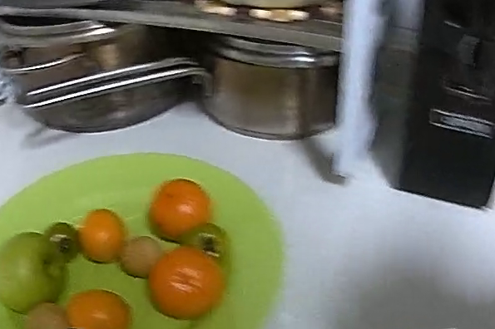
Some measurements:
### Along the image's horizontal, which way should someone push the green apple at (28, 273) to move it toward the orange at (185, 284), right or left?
right

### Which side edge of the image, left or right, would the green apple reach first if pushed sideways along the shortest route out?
left

